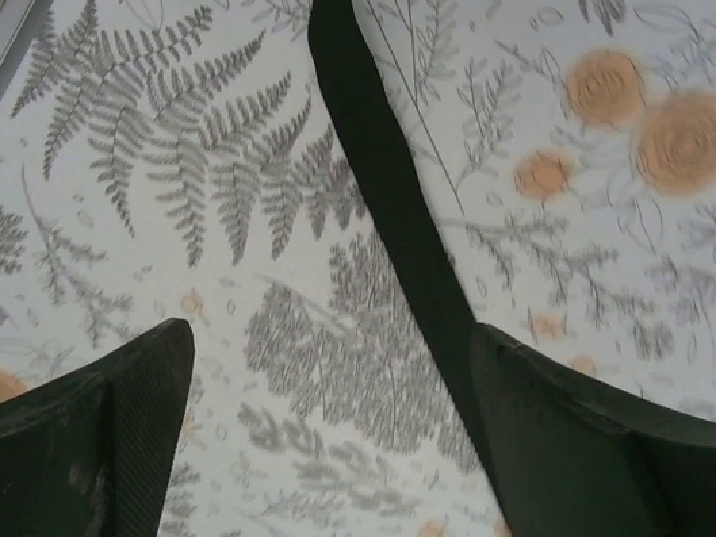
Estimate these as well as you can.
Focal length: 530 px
The camera's distance to pixel (198, 64) is greater than its distance to pixel (171, 348) by 3.1 in.
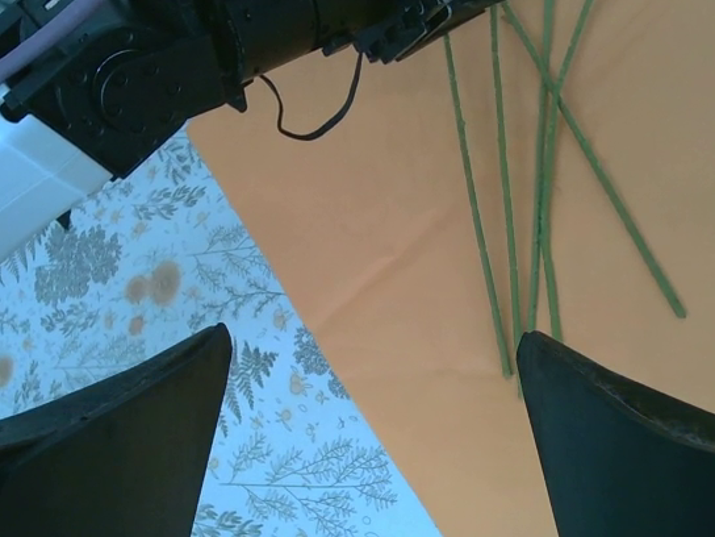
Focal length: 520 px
The camera's distance to pixel (529, 502) is greater than its distance to pixel (59, 159) by 4.3 in.
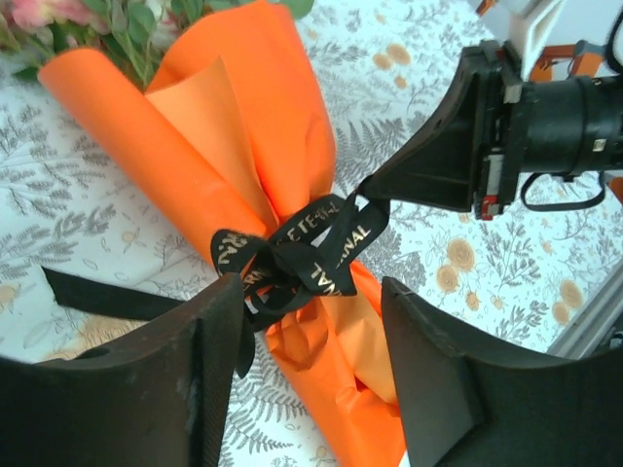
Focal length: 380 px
The camera's distance to pixel (602, 145) is greater than its distance to pixel (605, 426) by 7.0 in.
